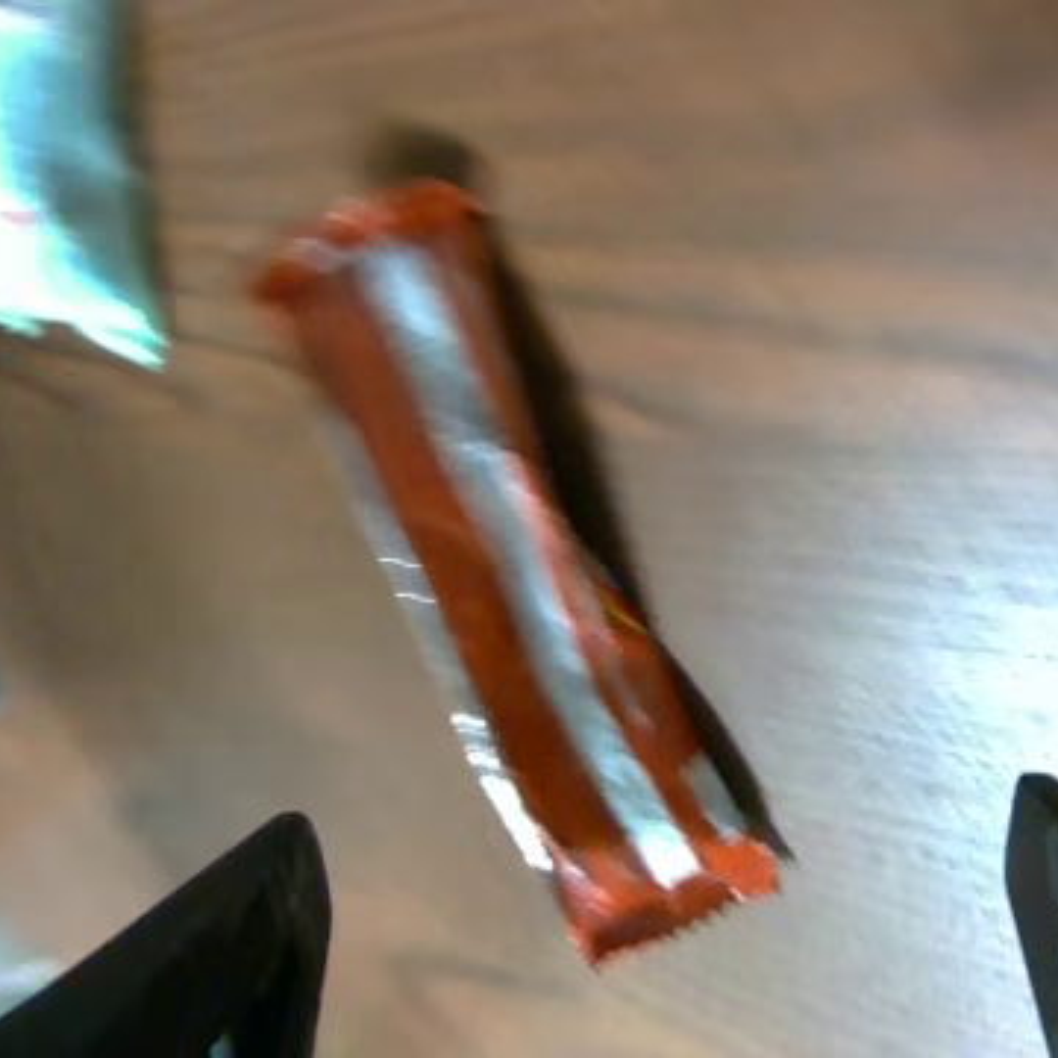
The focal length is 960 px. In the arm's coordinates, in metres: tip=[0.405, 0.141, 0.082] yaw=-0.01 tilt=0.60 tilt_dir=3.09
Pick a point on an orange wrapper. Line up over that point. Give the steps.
Orange wrapper: pixel (618, 803)
Where the gripper would land: (947, 551)
Error right in the image: about -0.056 m
Error up in the image: about -0.067 m
Image right, in the arm's axes = (cos(yaw), sin(yaw)) = (cos(-0.01), sin(-0.01)) = (1.000, -0.010)
Image up, in the arm's axes = (-sin(yaw), cos(yaw)) = (0.010, 1.000)
Move = error right * image right + error up * image up = -0.056 * (1.000, -0.010) + (-0.067) * (0.010, 1.000) = (-0.057, -0.066) m
New position = tip + move = (0.405, 0.141) + (-0.057, -0.066) = (0.348, 0.075) m
Length of the move = sqrt((-0.057)^2 + (-0.066)^2) = 0.087 m
Lined up to begin with (within 0.02 m)? 0.087 >= 0.02, so no
